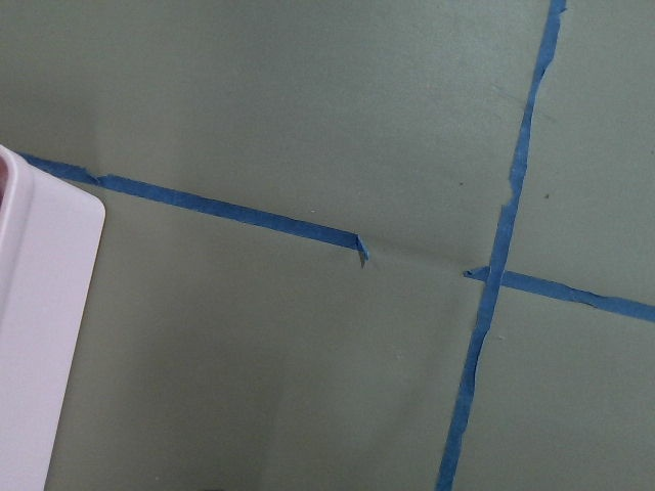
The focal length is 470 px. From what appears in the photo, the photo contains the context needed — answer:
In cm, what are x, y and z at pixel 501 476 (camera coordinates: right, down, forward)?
(10.9, 14.6, 29.6)

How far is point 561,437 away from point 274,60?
30.4 cm

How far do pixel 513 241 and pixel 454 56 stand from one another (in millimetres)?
127

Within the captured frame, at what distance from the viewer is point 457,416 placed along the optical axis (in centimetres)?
29.8

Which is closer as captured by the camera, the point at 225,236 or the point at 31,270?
the point at 31,270

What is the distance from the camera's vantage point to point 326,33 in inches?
12.38

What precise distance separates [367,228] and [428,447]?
143 millimetres

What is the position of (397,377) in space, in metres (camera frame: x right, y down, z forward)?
(0.044, 0.085, 0.300)

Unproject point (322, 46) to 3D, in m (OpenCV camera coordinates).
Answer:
(-0.004, -0.131, 0.314)

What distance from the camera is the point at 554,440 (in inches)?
11.69

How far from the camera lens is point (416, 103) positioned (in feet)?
1.02

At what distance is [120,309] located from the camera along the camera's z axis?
30.6 centimetres

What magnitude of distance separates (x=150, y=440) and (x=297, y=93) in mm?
243

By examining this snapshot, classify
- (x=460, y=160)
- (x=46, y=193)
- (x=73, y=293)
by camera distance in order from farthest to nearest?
(x=460, y=160) → (x=73, y=293) → (x=46, y=193)

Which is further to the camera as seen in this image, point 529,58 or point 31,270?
point 529,58

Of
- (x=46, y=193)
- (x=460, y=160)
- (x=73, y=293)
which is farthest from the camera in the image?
(x=460, y=160)

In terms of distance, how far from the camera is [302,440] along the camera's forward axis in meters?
0.30

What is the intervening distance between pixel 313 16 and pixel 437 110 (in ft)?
0.34

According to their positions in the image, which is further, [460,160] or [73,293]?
[460,160]

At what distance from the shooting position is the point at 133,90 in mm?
314

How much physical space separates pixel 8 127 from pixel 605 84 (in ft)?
1.30

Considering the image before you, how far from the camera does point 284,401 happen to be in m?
0.30

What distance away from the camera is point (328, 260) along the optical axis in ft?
1.00
